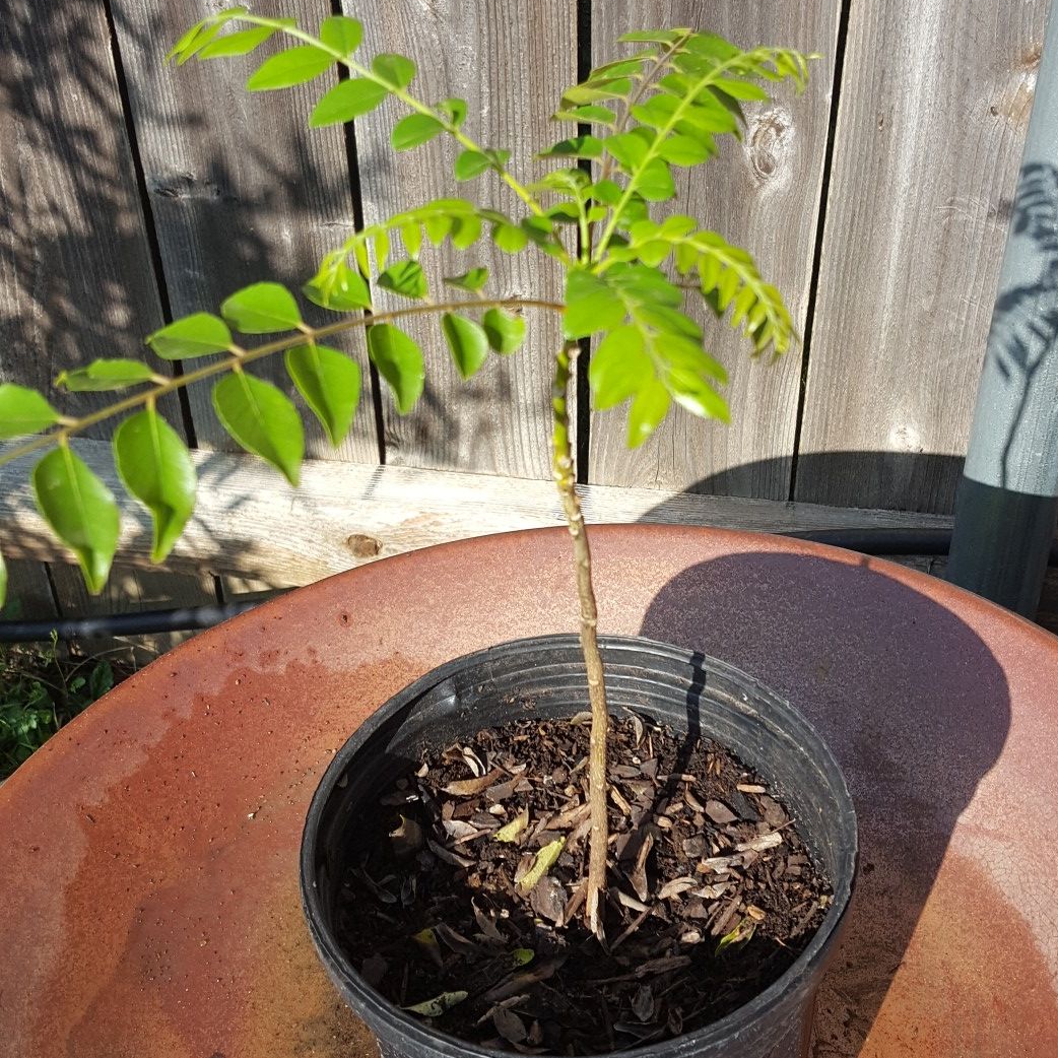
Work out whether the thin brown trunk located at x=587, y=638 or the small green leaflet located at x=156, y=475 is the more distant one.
The thin brown trunk
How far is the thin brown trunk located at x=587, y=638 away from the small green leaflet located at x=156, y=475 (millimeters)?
~203 millimeters
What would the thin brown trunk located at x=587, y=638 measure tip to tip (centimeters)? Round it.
~19 centimeters
